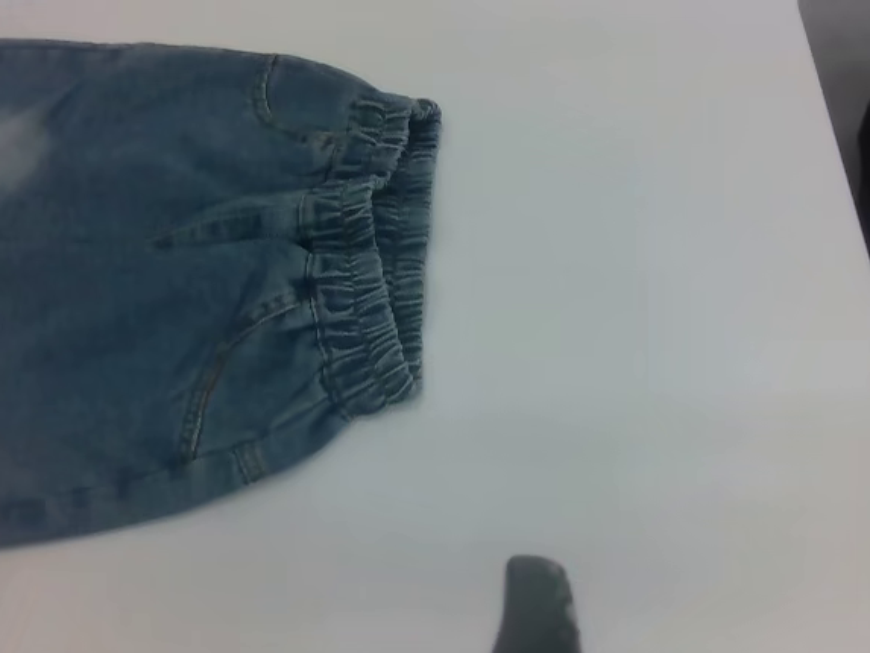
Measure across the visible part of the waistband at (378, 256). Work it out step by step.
Actual size ≈ 6.6 cm
Opposite edges: (311, 251), (424, 260)
Apparent size = √((424 - 311)² + (260 - 251)²) = 113 px
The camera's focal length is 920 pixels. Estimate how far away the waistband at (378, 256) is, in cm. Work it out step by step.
Distance = focal length · actual size / apparent size = 920 · 6.6 / 113 = 53.7 cm
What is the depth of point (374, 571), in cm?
43.3
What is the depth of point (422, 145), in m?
0.58
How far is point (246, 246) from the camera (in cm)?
53.6
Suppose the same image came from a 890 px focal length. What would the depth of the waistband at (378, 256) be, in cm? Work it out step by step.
Distance = focal length · actual size / apparent size = 890 · 6.6 / 113 = 52.0 cm
